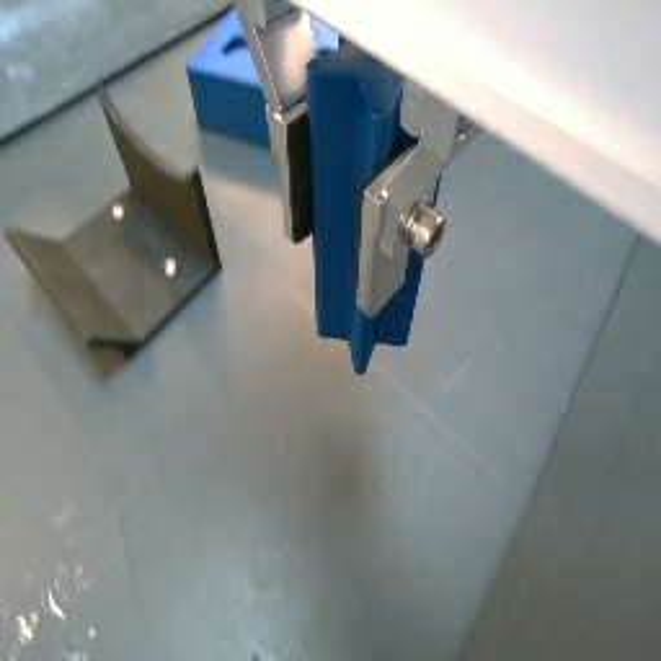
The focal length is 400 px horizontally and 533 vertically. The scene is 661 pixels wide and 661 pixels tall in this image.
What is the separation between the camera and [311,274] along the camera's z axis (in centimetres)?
32.3

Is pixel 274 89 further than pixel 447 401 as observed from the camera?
No

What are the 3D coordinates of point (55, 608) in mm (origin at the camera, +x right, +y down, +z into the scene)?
(-147, 114, 219)

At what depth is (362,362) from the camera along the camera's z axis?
0.593 ft

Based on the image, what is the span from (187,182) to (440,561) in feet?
0.788

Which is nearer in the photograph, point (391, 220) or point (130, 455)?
point (391, 220)

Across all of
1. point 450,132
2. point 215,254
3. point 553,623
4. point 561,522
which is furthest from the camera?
point 215,254

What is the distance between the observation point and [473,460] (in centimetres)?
25.1

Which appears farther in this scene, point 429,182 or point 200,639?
point 200,639

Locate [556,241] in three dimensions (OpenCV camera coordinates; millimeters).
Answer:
(195, -56, 334)

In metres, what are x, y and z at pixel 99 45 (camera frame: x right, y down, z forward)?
(-0.253, -0.242, 0.451)

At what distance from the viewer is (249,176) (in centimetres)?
37.9

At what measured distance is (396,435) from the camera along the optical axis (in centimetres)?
26.0

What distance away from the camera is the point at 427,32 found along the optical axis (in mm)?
71

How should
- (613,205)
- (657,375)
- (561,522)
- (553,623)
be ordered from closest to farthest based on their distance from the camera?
(613,205), (553,623), (561,522), (657,375)

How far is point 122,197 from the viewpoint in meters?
0.358

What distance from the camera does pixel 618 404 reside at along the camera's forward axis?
23.5cm

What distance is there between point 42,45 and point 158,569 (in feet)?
1.429

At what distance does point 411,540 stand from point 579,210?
270 millimetres

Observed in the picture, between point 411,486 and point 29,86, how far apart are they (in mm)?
479

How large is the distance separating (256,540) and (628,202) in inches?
8.68

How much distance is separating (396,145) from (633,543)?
17.6 centimetres

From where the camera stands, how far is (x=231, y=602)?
218 millimetres
